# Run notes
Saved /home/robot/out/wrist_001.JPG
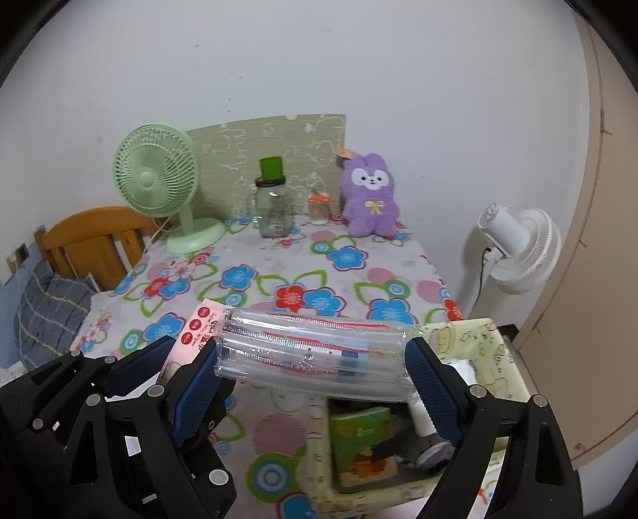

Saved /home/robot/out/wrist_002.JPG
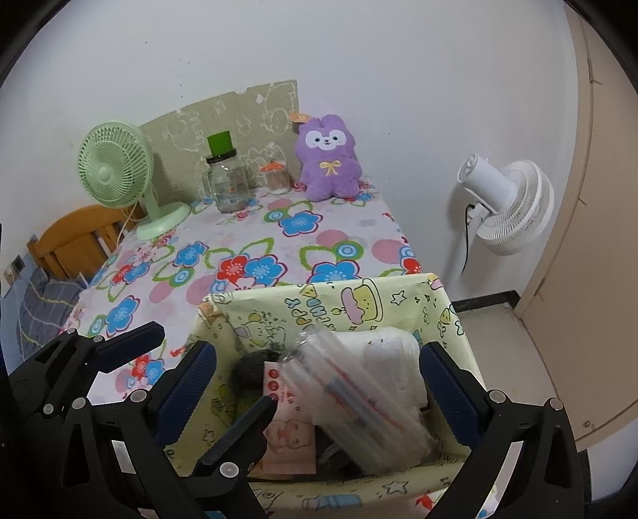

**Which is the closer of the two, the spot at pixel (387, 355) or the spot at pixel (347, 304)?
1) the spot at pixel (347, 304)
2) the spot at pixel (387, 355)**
2)

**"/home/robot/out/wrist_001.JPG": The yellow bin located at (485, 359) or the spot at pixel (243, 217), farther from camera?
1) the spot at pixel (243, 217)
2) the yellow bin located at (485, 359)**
1)

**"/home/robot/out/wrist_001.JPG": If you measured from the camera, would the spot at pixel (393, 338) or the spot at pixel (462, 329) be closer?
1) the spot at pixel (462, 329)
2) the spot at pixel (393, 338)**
2)

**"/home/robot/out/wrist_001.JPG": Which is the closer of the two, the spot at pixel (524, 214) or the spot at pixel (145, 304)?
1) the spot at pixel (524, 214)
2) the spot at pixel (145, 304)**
2)

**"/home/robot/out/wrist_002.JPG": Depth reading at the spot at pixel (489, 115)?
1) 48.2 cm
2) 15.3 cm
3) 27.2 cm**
1)

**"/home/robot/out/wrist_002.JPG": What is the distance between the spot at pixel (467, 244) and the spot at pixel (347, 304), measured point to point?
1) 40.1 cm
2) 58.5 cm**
2)

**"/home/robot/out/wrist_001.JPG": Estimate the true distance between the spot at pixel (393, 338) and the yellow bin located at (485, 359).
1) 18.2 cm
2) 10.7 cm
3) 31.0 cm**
1)

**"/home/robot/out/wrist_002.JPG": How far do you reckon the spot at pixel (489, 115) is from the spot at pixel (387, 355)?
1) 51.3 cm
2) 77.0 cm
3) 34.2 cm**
2)

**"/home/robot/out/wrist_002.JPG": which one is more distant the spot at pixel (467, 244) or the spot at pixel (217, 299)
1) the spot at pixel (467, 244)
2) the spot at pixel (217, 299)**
1)

